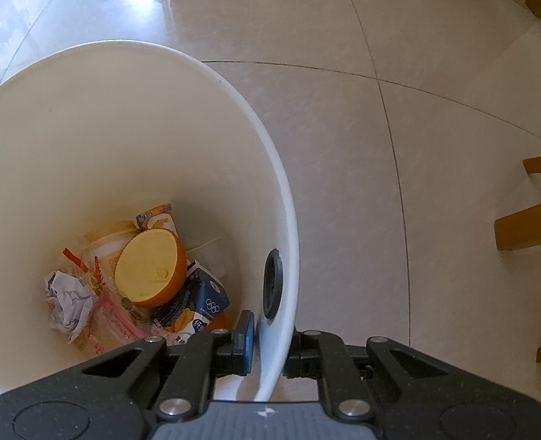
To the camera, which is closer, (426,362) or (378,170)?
(426,362)

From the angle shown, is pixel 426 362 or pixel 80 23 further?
pixel 80 23

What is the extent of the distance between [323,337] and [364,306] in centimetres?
30.7

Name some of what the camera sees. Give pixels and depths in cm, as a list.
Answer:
- round white plastic bin [73, 133]: 16.6 cm

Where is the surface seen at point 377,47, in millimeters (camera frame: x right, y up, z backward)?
(200, 332, -478)

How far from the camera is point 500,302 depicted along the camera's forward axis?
1.330ft

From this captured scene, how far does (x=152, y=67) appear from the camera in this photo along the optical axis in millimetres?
129

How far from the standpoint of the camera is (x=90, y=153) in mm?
187

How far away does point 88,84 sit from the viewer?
13.7 centimetres

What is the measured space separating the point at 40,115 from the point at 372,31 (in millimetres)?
582

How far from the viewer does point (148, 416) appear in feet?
0.158

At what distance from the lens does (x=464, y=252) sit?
41.0 centimetres

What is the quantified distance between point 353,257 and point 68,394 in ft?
1.207

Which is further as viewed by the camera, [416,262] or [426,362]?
[416,262]

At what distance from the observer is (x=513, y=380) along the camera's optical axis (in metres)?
0.381

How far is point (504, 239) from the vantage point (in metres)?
0.415

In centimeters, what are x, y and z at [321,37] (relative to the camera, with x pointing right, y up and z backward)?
(8.9, 33.1, -46.4)

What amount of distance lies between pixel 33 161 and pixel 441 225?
503 millimetres
